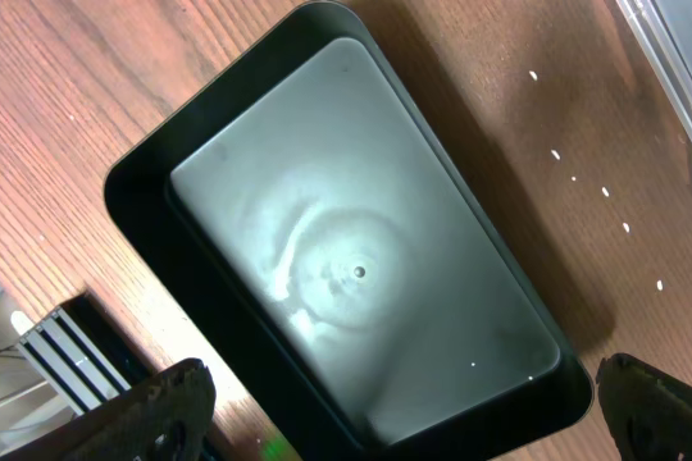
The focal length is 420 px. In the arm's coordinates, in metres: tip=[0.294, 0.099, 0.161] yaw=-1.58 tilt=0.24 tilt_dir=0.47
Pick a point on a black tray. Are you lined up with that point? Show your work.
Black tray: at (297, 213)
Spot straight below the gripper: (431, 220)
Error right in the picture ≈ -0.087 m
Error up in the picture ≈ 0.002 m
Picture right, in the arm's axes = (cos(yaw), sin(yaw)) = (cos(-1.58), sin(-1.58)) = (-0.009, -1.000)
Picture up, in the arm's axes = (-sin(yaw), cos(yaw)) = (1.000, -0.009)
Move = error right × picture right + error up × picture up = -0.087 × (-0.009, -1.000) + 0.002 × (1.000, -0.009) = (0.003, 0.087) m
Target = tip + move = (0.294, 0.099) + (0.003, 0.087) = (0.297, 0.186) m
Length of the move = √(0.003² + 0.087²) = 0.087 m
Lined up (within 0.02 m)? 0.087 ≥ 0.02, so no
